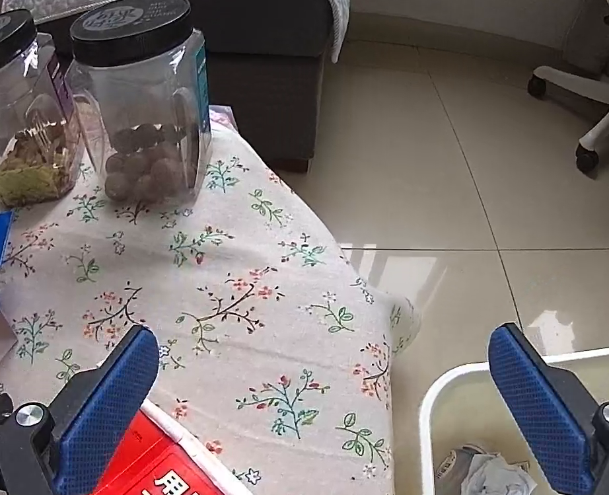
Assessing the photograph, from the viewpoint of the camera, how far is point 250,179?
0.366 m

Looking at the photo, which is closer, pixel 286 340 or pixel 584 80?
pixel 286 340

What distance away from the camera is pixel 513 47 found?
1053 mm

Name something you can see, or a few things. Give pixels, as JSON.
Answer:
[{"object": "grey ottoman", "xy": [194, 4]}]

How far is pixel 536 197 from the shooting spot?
73.4cm

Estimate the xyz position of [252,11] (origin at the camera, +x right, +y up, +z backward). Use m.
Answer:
(-0.071, 0.302, -0.461)

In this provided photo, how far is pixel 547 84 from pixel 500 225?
650 mm

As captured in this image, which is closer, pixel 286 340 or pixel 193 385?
pixel 193 385

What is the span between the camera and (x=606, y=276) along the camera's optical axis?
0.623m

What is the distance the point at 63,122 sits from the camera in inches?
12.51

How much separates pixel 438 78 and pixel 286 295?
0.916 m

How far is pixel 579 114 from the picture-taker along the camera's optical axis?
3.093 ft

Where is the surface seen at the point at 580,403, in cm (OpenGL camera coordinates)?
(5.8, -3.5, -6.8)

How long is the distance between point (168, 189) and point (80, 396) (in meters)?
0.266

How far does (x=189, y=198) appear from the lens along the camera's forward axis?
335 mm

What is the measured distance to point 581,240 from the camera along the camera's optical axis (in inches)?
26.45

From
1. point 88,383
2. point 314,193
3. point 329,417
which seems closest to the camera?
point 88,383

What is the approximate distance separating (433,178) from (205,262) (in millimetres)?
564
